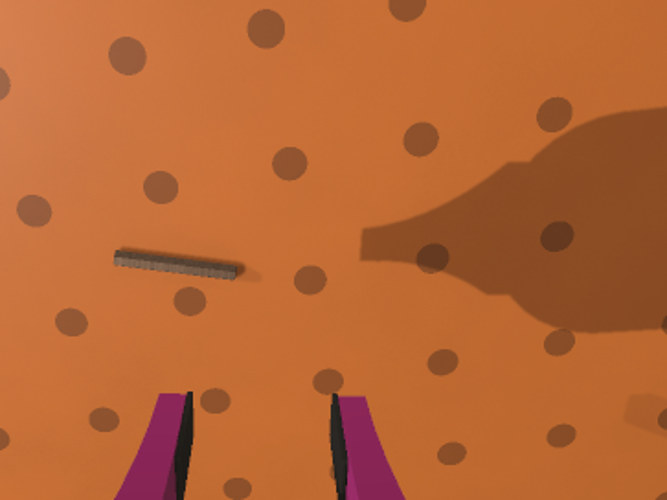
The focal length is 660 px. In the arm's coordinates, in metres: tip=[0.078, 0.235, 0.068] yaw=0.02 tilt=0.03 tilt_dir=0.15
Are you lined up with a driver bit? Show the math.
Driver bit: pixel (175, 265)
Where the gripper would land: (255, 260)
Error right in the image: about -0.025 m
Error up in the image: about 0.000 m
Image right, in the arm's axes = (cos(yaw), sin(yaw)) = (cos(0.02), sin(0.02)) = (1.000, 0.020)
Image up, in the arm's axes = (-sin(yaw), cos(yaw)) = (-0.020, 1.000)
Move = error right * image right + error up * image up = -0.025 * (1.000, 0.020) + 0.000 * (-0.020, 1.000) = (-0.025, -0.001) m
Goal = tip + move = (0.078, 0.235) + (-0.025, -0.001) = (0.053, 0.234) m
Length of the move = sqrt((-0.025)^2 + (-0.001)^2) = 0.025 m
Lined up (within 0.02 m)? 0.025 >= 0.02, so no
